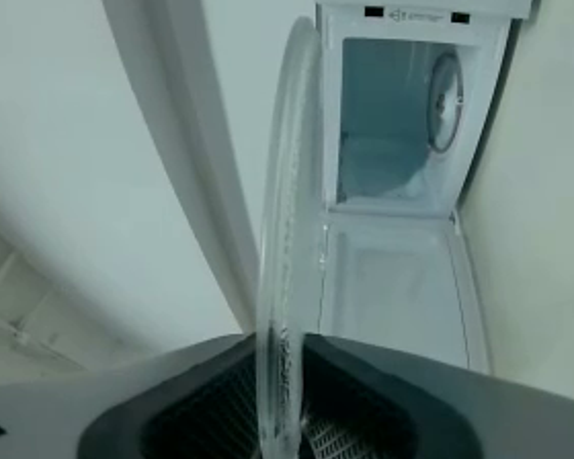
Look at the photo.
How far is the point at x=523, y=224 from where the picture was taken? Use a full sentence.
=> The point at x=523, y=224 has a depth from the camera of 31.4 cm.
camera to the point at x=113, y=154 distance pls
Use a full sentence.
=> The point at x=113, y=154 appears at a camera distance of 86.1 cm.
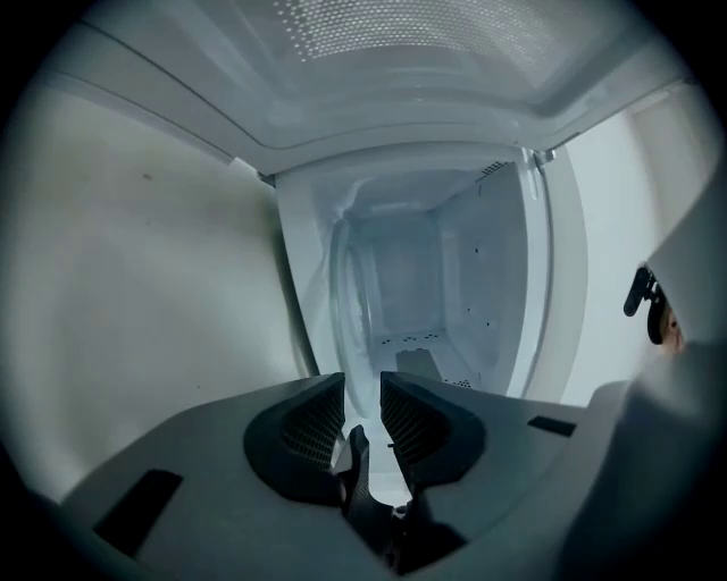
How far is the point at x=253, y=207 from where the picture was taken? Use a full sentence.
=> The point at x=253, y=207 has a depth from the camera of 11.8 cm.
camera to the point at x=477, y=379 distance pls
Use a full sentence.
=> The point at x=477, y=379 appears at a camera distance of 23.3 cm.
